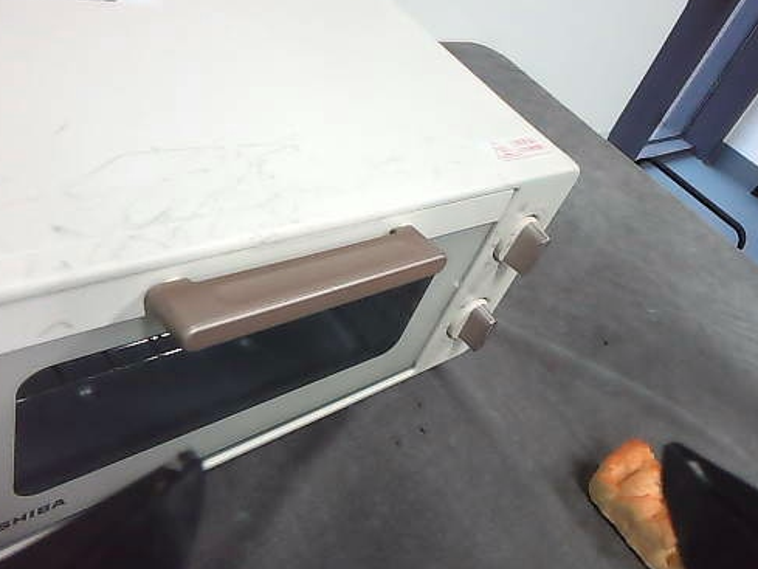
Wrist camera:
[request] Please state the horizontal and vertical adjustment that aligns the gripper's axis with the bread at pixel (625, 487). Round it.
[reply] 13 centimetres right and 23 centimetres down
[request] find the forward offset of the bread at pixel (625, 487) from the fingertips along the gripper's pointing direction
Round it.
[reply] Approximately 32 centimetres
